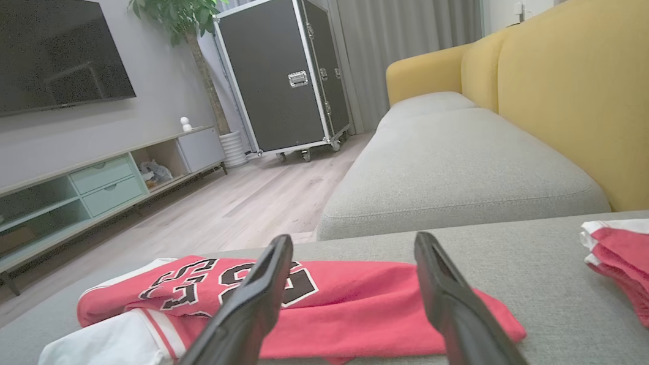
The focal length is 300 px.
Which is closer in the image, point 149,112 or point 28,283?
point 28,283

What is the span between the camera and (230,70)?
2757 millimetres

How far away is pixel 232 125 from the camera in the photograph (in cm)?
377.8

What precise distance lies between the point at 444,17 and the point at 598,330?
11.921 feet

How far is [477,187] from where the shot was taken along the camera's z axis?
55.0 centimetres

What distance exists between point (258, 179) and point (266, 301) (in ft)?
8.56

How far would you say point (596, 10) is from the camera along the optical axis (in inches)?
22.23

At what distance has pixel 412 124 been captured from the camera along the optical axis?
127.8 cm

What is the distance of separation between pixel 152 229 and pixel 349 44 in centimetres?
274.0

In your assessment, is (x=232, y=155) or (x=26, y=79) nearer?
(x=26, y=79)

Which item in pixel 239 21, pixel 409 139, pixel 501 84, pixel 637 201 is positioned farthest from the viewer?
pixel 239 21

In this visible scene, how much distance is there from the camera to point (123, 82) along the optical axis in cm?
259.4

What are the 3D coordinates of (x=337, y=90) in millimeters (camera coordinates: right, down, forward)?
(133, -920, 3167)

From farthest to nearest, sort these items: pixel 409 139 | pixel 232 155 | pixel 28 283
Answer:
pixel 232 155 > pixel 28 283 > pixel 409 139

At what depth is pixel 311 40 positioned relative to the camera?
260.7cm

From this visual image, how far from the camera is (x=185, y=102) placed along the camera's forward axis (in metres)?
3.30

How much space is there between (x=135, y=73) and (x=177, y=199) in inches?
45.94

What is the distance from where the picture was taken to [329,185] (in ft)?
6.46

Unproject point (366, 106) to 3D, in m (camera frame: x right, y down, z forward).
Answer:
(0.500, -0.891, 3.657)

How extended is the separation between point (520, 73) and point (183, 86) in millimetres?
3179

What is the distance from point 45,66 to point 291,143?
66.97 inches

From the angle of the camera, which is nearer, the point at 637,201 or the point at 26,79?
the point at 637,201

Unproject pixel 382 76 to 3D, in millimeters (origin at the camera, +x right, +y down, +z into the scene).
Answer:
(665, -1189, 3512)
